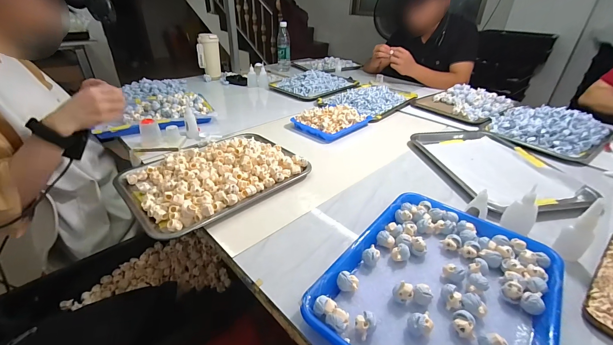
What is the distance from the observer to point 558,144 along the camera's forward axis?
753mm

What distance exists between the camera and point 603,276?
0.40 metres

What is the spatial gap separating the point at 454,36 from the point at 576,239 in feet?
4.26

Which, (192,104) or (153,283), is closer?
(153,283)

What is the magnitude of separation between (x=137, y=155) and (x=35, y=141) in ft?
0.61

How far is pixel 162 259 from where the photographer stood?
0.69 m

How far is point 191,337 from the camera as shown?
1.911 ft

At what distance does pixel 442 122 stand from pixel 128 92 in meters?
1.10

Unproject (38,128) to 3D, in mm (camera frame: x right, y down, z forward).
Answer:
(-492, -81, 518)

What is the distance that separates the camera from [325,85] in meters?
1.16

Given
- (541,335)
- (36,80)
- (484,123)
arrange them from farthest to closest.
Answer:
(484,123)
(36,80)
(541,335)

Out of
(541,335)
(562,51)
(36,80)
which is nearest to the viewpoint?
(541,335)

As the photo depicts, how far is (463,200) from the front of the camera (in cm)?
56.3

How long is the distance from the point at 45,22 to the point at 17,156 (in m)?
0.30

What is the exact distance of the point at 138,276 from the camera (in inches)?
25.92

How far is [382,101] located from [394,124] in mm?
125

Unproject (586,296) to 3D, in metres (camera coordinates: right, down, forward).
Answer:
(0.373, 0.165, 0.375)

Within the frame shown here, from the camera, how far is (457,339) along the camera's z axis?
0.33 meters

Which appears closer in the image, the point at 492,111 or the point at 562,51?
the point at 492,111

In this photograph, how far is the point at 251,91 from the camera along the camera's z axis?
4.020ft

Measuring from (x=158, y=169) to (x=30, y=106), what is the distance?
0.30 metres

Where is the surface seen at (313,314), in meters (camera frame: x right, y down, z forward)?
(0.009, 0.168, 0.333)

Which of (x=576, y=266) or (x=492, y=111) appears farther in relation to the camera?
(x=492, y=111)
